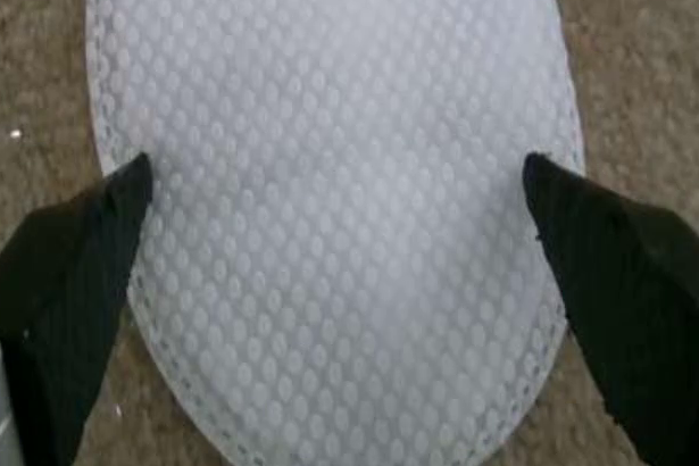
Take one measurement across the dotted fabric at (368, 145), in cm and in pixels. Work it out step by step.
Actual size: about 12.0 cm
Endpoints: (98, 145), (580, 145)
Apparent size = 580 - 98 = 482 px
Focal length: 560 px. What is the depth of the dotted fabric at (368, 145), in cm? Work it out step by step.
Depth = focal length * actual size / apparent size = 560 * 12.0 / 482 = 13.9 cm
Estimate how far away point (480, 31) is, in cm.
14.4
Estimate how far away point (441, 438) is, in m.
0.128
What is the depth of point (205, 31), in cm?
14.0
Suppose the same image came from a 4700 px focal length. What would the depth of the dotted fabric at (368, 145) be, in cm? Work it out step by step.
Depth = focal length * actual size / apparent size = 4700 * 12.0 / 482 = 117.0 cm
